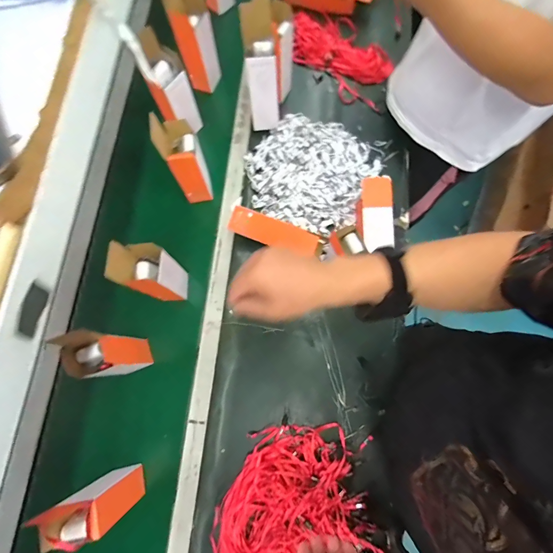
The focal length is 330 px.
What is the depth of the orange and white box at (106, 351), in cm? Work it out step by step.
Endpoints: (59, 355), (150, 348)
Actual size ≈ 16.9 cm
Size in pixels = sqrt((150 - 59)^2 + (355 - 348)^2) = 91 px
Depth = focal length * actual size / size in pixels = 330 * 16.9 / 91 = 61.3 cm
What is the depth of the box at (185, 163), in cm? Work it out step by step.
Endpoints: (153, 112), (208, 201)
Actual size ≈ 22.4 cm
Size in pixels = sqrt((208 - 153)^2 + (201 - 112)^2) = 105 px
Depth = focal length * actual size / size in pixels = 330 * 22.4 / 105 = 70.4 cm
